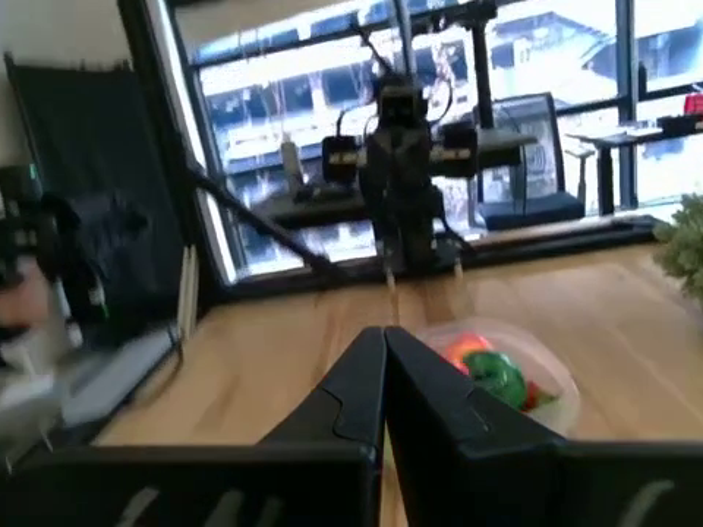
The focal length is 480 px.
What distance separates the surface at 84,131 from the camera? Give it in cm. 288.5 cm
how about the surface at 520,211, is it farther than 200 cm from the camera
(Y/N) Y
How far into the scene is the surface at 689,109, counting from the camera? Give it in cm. 272.8 cm
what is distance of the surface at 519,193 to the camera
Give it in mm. 2959 mm
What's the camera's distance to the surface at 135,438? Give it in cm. 47.0 cm
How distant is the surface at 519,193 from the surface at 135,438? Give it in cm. 285.0 cm
